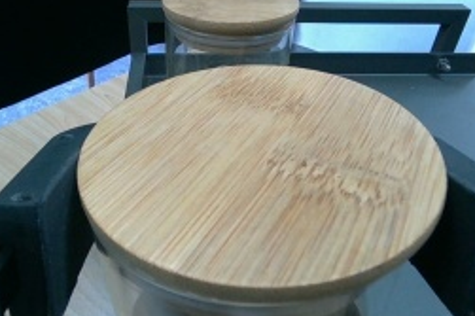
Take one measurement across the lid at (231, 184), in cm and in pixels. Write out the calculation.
Real size: about 6.2 cm
Opposite edges: (78, 184), (445, 184)
Apparent size = 445 - 78 = 367 px
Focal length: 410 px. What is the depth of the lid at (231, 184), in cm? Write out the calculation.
Depth = focal length * real size / apparent size = 410 * 6.2 / 367 = 6.9 cm
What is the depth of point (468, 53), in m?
0.281
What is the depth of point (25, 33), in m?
1.065
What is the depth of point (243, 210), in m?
0.064
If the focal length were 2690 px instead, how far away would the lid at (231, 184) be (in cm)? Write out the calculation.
Depth = focal length * real size / apparent size = 2690 * 6.2 / 367 = 45.4 cm
